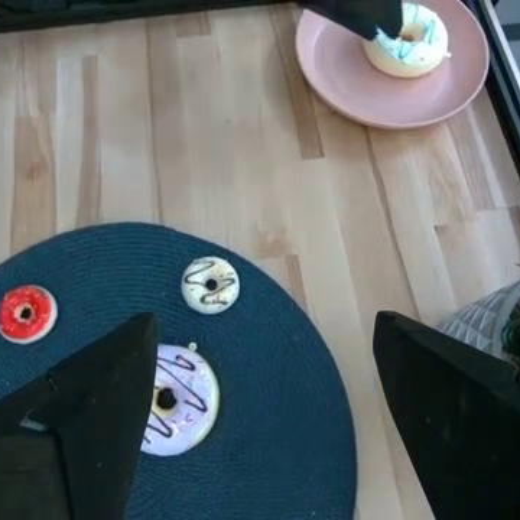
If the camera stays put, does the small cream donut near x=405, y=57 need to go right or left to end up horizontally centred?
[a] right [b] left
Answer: b
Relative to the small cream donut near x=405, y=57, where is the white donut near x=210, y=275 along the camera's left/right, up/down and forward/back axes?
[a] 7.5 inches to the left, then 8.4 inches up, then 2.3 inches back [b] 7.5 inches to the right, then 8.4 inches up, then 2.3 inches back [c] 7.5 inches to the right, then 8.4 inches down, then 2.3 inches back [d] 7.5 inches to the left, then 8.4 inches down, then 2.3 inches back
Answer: d
